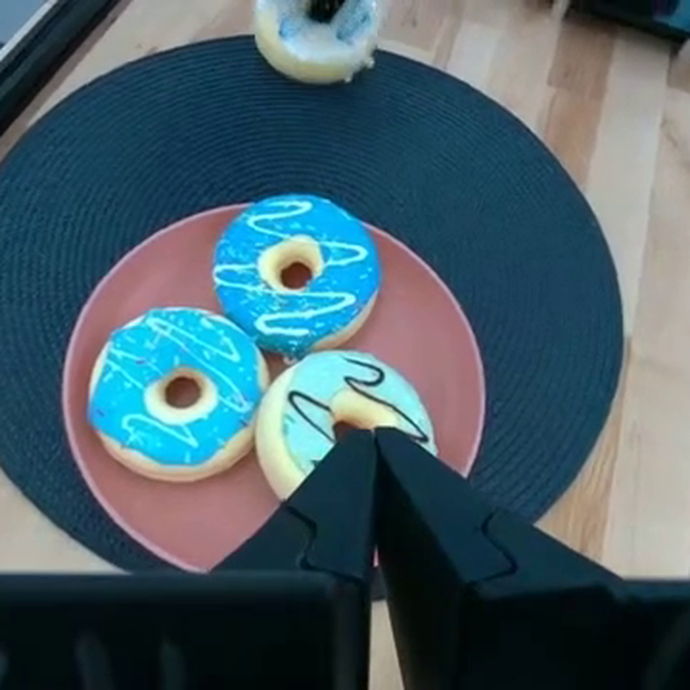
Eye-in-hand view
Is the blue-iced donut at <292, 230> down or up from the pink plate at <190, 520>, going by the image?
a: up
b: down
a: up
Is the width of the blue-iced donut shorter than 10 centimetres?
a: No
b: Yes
b: Yes
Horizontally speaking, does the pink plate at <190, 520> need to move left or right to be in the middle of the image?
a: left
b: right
b: right
